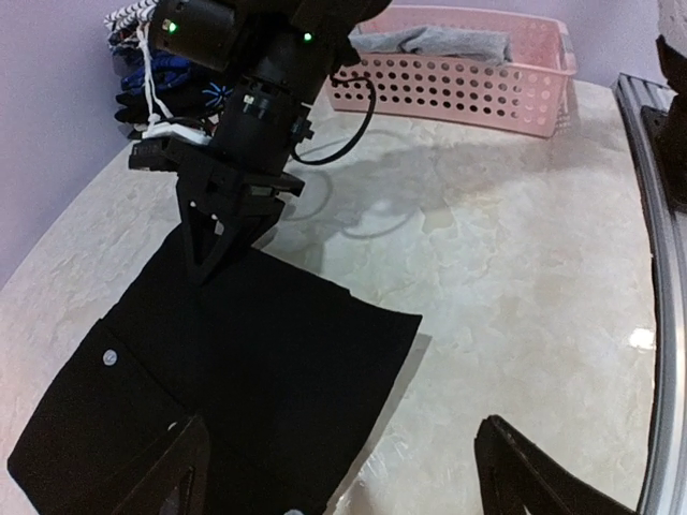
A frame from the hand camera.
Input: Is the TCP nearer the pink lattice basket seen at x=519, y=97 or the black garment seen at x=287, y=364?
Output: It would be the black garment.
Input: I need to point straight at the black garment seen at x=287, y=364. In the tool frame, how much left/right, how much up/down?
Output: To line the gripper up with the black garment seen at x=287, y=364 in its own frame, it should move 0.037 m left and 0.080 m down.
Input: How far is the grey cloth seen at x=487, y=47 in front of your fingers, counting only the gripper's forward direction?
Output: 0.266 m along the approach axis.
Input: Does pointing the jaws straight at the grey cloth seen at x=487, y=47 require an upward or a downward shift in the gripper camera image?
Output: The gripper should go up.
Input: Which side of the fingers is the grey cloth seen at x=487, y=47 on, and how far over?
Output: 0.131 m right to line up with the grey cloth seen at x=487, y=47.
